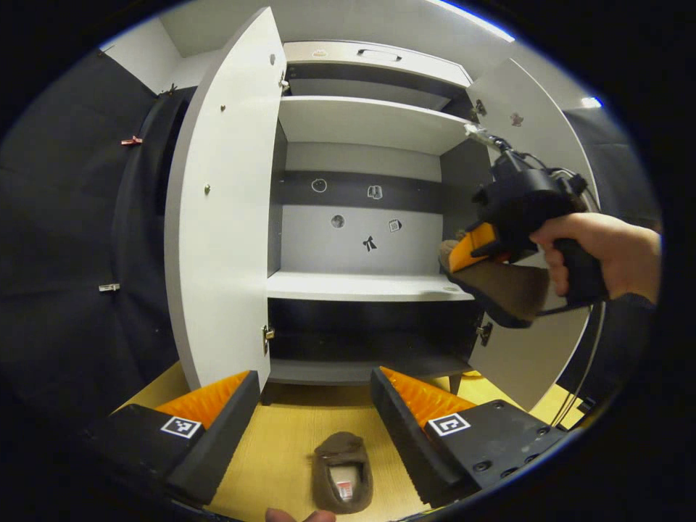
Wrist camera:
> how far away is the shoe cabinet at (357, 217) from the camera in this shot
Tell me briefly.
Relative to the camera, the shoe cabinet at (357, 217) sits at a depth of 66.5 centimeters.
> How far into the scene is the yellow floor at (285, 435), counting from the camera? Tell me briefly.
The yellow floor at (285, 435) is at a depth of 31.3 centimeters.
> From where this photo was taken, how far away is point (293, 108)? Tell me briefly.
Seen from the camera, point (293, 108) lies at a depth of 40.4 centimeters.
> I want to know how far point (305, 201) is from the camera. Tell me briefly.
Measured from the camera, point (305, 201) is 63.9 centimeters away.
